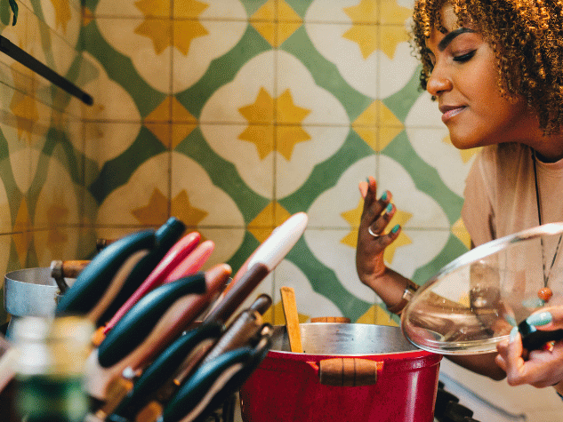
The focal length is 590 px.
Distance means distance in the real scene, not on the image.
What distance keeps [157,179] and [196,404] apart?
1.29 meters

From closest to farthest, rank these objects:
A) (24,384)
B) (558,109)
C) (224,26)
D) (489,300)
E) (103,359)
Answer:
(24,384)
(103,359)
(489,300)
(558,109)
(224,26)

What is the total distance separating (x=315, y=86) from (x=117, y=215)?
2.15ft

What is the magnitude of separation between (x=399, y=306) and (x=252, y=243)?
0.73 metres

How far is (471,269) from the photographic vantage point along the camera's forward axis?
528 millimetres

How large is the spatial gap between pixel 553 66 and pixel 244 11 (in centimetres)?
104

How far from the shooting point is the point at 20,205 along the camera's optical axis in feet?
3.97

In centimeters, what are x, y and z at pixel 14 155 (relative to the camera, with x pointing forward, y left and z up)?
(117, 50, 11)

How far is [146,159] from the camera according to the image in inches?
65.8

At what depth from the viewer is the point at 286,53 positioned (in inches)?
65.6

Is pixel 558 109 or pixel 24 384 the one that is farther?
pixel 558 109

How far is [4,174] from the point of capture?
1108mm

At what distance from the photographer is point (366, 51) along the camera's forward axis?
1.66 m

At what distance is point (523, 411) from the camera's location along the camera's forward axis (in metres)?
1.29

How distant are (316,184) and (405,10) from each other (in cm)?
55

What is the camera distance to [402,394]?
0.72 metres

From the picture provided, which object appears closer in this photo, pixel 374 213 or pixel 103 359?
pixel 103 359

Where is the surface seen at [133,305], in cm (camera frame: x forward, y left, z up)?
(51, 12, -8)

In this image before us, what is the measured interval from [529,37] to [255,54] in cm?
98

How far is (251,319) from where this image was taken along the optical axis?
0.50 m

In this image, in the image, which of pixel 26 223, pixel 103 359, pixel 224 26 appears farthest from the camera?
pixel 224 26

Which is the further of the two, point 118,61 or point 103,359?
point 118,61

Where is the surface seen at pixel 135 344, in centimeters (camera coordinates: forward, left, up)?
(42, 10, -9)
